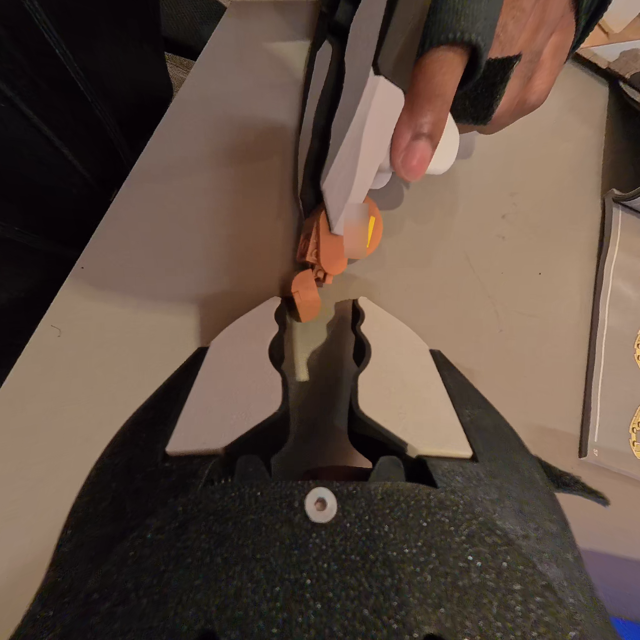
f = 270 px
[INFO] sensor-to-spot at pixel [158, 359] distance (mm): 133
[INFO] nearer to lens (the spot at pixel [583, 45] / the spot at pixel [201, 116]): spot at pixel [201, 116]
[INFO] the spot at pixel [289, 261] camera depth (mm): 154
[INFO] range to the spot at pixel [409, 26] (mm): 87
[INFO] 3D distance between the spot at pixel [583, 45] and the spot at pixel [583, 228] (mm): 172
[INFO] depth of the spot at pixel [583, 228] (mm): 196
